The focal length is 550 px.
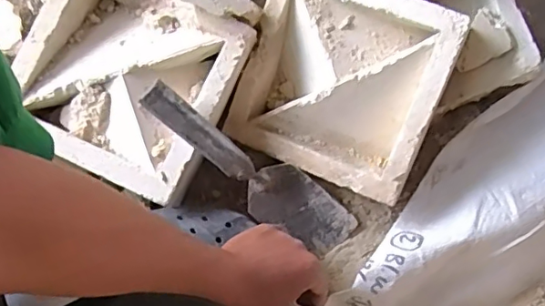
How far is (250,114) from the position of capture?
59.0 cm

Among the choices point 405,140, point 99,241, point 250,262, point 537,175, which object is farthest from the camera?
point 537,175

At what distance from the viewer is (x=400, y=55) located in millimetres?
544

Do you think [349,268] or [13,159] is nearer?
[13,159]

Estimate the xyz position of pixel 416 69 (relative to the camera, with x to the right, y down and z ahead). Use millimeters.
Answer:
(141, -81, 537)

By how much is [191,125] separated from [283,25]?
0.501 feet

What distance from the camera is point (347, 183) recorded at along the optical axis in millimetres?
561

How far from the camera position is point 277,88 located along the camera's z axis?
0.614 m

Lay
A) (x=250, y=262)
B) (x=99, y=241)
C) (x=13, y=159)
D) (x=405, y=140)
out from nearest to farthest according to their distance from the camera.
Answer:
(x=13, y=159) → (x=99, y=241) → (x=250, y=262) → (x=405, y=140)

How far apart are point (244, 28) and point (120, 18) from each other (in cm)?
14.1

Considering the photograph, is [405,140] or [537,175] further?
[537,175]

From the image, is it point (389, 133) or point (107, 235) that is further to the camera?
point (389, 133)

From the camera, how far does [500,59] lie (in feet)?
1.937

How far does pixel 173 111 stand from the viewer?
0.497 metres

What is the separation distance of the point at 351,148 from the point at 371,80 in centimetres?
8.6

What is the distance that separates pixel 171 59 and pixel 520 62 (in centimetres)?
36.4

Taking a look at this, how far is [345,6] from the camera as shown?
56.0 cm

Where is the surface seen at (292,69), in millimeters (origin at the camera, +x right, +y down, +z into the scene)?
(21, -91, 601)

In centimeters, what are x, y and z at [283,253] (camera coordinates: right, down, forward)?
(1.0, 9.1, 50.0)

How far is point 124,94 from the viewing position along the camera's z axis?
558mm

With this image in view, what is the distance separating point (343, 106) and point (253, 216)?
146 millimetres

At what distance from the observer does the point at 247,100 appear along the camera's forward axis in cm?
58.1

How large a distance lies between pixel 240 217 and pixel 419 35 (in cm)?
26.4
